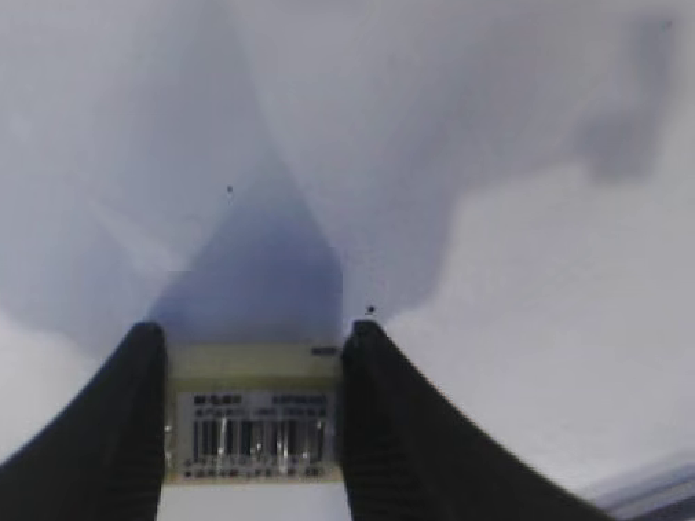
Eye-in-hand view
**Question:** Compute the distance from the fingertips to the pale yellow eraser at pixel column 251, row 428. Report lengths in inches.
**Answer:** 0.6 inches

